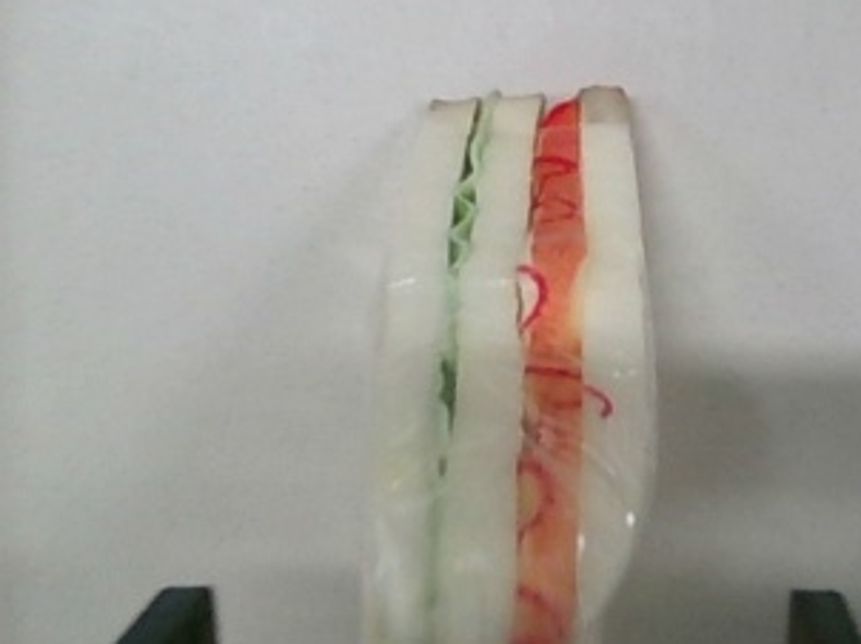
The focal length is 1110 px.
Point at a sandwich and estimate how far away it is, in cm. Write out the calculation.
Pixel: (506, 451)
Endpoints: (370, 458), (655, 474)
Size in pixels = √((655 - 370)² + (474 - 458)²) = 285 px
Actual size ≈ 4.8 cm
Depth = focal length · actual size / size in pixels = 1110 · 4.8 / 285 = 18.7 cm
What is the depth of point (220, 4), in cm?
25.5
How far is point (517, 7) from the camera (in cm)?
25.7
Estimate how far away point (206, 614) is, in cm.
14.9
